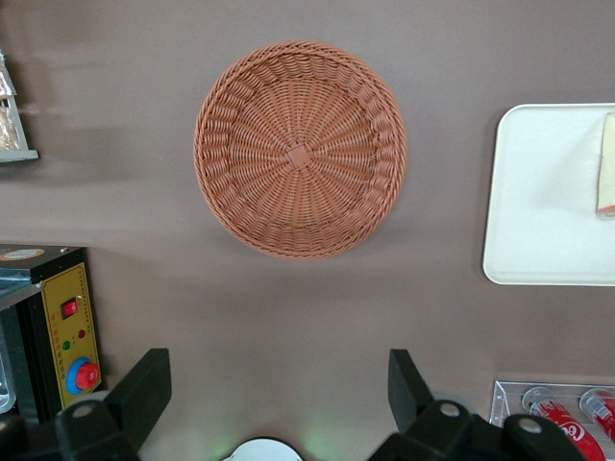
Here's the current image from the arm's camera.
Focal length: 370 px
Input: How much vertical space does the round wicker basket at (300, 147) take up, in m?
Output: approximately 0.059 m
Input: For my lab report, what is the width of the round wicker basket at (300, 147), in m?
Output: approximately 0.288 m
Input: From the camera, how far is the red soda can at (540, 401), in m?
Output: approximately 0.611 m
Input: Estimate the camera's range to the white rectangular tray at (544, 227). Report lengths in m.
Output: approximately 0.556 m
